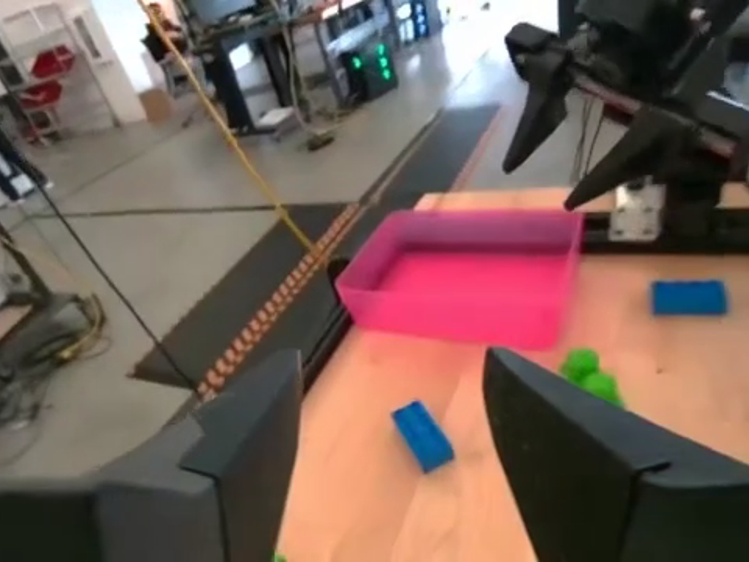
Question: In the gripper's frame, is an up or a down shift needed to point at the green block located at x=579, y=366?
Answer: Down

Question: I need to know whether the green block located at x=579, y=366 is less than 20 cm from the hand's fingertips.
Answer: No

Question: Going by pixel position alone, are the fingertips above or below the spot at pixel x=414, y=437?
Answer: Above

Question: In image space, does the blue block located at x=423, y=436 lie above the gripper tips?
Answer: No

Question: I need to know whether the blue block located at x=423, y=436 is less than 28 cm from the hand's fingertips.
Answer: No

